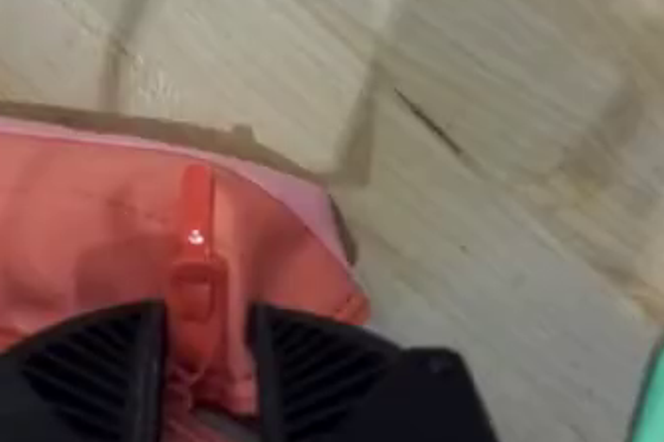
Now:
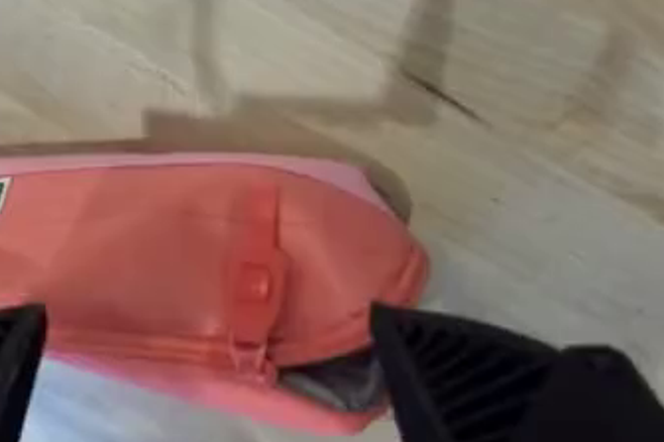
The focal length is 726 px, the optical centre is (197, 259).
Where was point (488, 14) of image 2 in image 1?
[496, 39]
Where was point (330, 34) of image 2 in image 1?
[315, 28]
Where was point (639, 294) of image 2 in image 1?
[594, 374]
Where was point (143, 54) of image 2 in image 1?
[96, 11]
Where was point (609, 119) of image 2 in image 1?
[602, 181]
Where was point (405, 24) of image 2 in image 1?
[402, 33]
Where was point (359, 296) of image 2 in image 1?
hidden
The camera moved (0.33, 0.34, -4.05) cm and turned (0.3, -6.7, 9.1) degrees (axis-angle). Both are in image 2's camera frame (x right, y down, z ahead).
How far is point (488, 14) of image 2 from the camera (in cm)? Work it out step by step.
Same point in image 1: (496, 39)
Lens distortion: small
With the camera's turn undone = (496, 39) rotated by (-0.3, 6.7, -9.1) degrees = (558, -23)
Disparity in x = 558 - 488 = 70 px
Pixels from centre = 558 - 197 = 361 px
Depth = (focal length · move right - pixels from centre · move ahead) / disparity = (726 · 0.33 - 361 · (-4.05)) / 70 = (239.58 - (-1462.05)) / 70 = 1701.63 / 70 = 24.3 cm
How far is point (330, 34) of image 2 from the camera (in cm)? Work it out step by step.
Same point in image 1: (315, 28)
Lens distortion: small
With the camera's turn undone = (315, 28) rotated by (-0.3, 6.7, -9.1) degrees = (365, 4)
Disparity in x = 365 - 330 = 35 px
Pixels from centre = 365 - 197 = 168 px
Depth = (focal length · move right - pixels from centre · move ahead) / disparity = (726 · 0.33 - 168 · (-4.05)) / 35 = (239.58 - (-680.4)) / 35 = 919.98 / 35 = 26.3 cm
